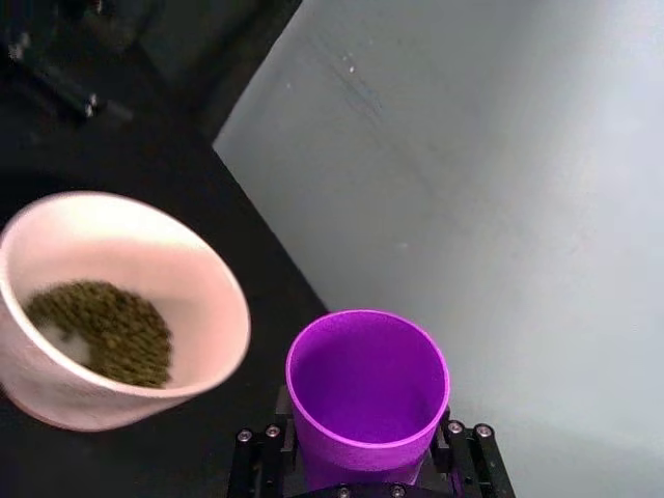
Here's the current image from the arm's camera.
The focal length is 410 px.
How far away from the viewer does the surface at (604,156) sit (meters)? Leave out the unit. 0.608
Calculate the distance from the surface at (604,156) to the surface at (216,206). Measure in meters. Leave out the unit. 0.567
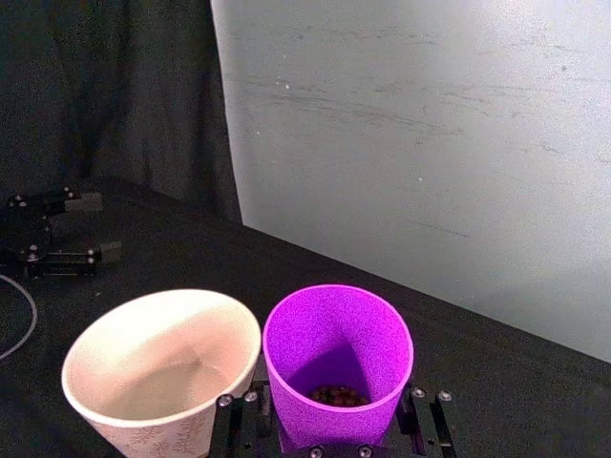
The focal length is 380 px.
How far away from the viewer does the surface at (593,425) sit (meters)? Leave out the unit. 0.309
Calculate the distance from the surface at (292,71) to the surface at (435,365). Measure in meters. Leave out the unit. 0.660
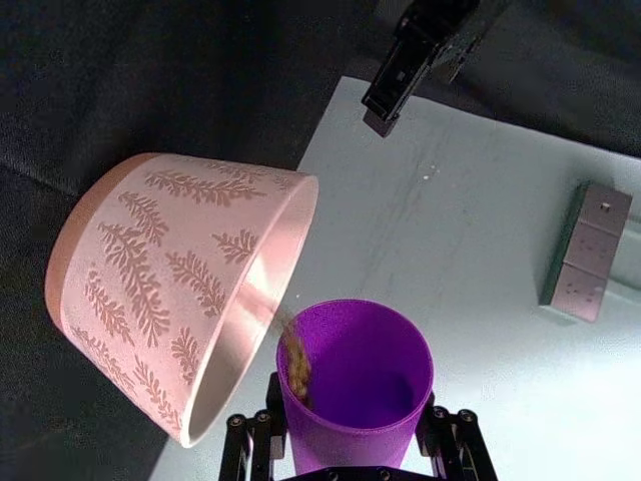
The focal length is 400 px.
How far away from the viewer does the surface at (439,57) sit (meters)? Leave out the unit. 0.198
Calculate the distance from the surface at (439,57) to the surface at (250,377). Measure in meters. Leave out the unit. 0.683
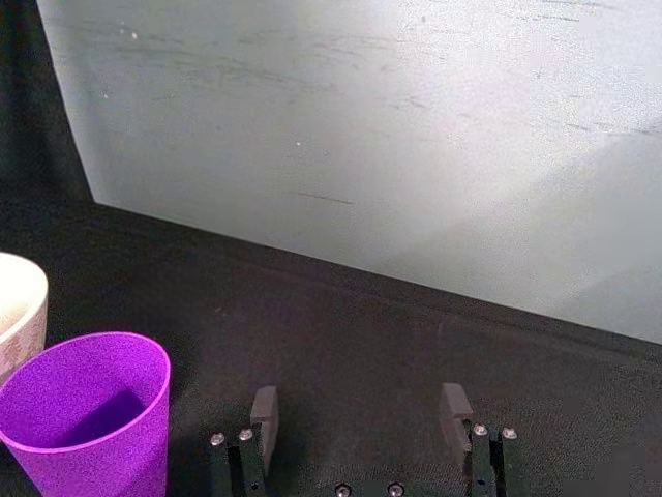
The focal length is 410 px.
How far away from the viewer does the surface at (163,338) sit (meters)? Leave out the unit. 0.321
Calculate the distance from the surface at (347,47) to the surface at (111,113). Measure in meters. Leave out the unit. 0.503
